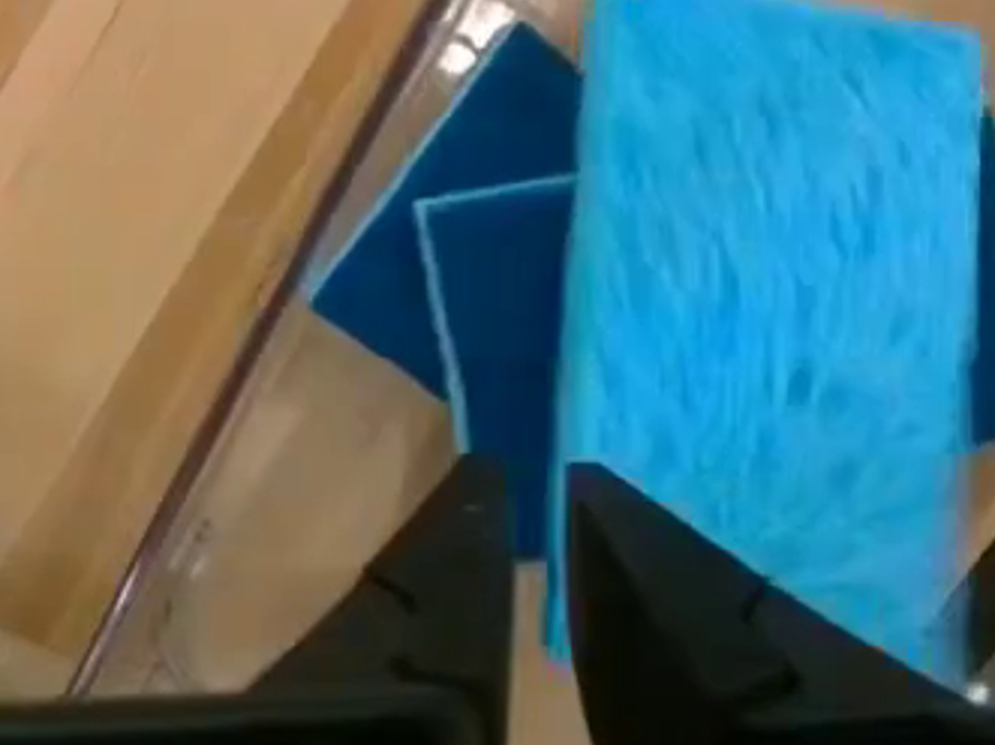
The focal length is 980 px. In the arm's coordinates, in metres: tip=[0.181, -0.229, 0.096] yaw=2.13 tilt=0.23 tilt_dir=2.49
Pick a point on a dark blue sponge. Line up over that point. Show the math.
Dark blue sponge: pixel (452, 295)
Going straight down, the gripper lands at: (448, 354)
Gap right in the image ≈ 0.001 m
Gap up in the image ≈ 0.010 m
Image right, in the arm's axes = (cos(yaw), sin(yaw)) = (cos(2.13), sin(2.13)) = (-0.531, 0.848)
Image up, in the arm's axes = (-sin(yaw), cos(yaw)) = (-0.848, -0.531)
Move = gap right × image right + gap up × image up = 0.001 × (-0.531, 0.848) + 0.010 × (-0.848, -0.531) = (-0.009, -0.004) m
Goal = tip + move = (0.181, -0.229) + (-0.009, -0.004) = (0.172, -0.233) m
Distance to move = √((-0.009)² + (-0.004)²) = 0.010 m
Lined up to begin with (within 0.02 m)? 0.010 < 0.02, so yes
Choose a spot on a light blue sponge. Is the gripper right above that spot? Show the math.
Light blue sponge: pixel (783, 295)
Going straight down, the gripper lands at: (448, 354)
Gap right in the image ≈ 0.045 m
Gap up in the image ≈ 0.015 m
Image right, in the arm's axes = (cos(yaw), sin(yaw)) = (cos(2.13), sin(2.13)) = (-0.531, 0.848)
Image up, in the arm's axes = (-sin(yaw), cos(yaw)) = (-0.848, -0.531)
Move = gap right × image right + gap up × image up = 0.045 × (-0.531, 0.848) + 0.015 × (-0.848, -0.531) = (-0.037, 0.030) m
Goal = tip + move = (0.181, -0.229) + (-0.037, 0.030) = (0.144, -0.199) m
Distance to move = √((-0.037)² + 0.030²) = 0.048 m
Lined up (within 0.02 m)? 0.048 ≥ 0.02, so no
